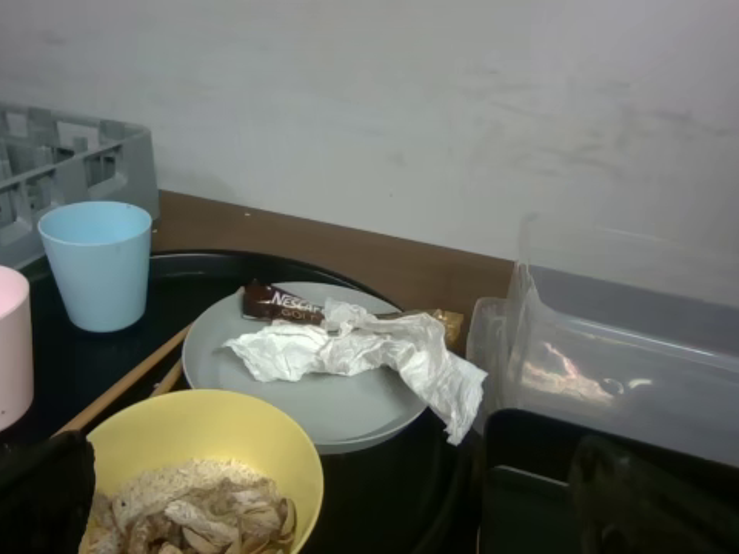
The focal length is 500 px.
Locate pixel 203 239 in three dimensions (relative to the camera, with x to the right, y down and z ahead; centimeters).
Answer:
(-18.8, -4.3, 55.3)

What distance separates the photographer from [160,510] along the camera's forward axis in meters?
0.231

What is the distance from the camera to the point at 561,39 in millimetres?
508

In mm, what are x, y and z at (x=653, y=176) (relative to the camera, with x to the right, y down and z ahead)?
(300, -107, 552)

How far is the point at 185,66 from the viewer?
1.920ft

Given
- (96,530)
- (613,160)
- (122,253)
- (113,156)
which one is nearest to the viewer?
(96,530)

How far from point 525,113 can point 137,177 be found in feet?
1.392

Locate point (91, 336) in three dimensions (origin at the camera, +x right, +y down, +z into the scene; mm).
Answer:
(-215, 46, 369)

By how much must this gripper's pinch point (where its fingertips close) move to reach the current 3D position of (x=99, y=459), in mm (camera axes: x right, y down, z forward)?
(-128, 57, 145)

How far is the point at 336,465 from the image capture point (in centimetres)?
30.3

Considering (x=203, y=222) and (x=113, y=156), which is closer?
(x=113, y=156)

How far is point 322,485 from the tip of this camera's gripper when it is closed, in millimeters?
160

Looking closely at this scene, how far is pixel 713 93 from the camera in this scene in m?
0.508

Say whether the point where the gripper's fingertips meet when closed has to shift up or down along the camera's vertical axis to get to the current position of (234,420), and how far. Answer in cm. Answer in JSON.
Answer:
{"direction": "down", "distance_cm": 4.6}

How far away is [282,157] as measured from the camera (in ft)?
2.022

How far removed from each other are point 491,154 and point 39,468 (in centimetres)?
55.7

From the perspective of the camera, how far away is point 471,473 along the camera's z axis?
31.6cm

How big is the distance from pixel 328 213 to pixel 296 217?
0.141 ft

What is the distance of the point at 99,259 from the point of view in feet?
1.087

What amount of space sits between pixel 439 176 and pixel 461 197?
3.6 centimetres

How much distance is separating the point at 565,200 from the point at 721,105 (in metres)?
0.162

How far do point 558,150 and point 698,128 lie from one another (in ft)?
0.426

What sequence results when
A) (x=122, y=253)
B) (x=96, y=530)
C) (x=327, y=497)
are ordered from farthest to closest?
(x=122, y=253), (x=327, y=497), (x=96, y=530)

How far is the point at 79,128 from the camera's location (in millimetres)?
571

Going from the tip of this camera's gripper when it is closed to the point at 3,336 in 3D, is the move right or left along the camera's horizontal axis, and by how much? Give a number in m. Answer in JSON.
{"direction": "left", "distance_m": 0.189}

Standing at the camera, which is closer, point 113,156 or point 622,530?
point 622,530

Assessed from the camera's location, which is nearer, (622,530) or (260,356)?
(622,530)
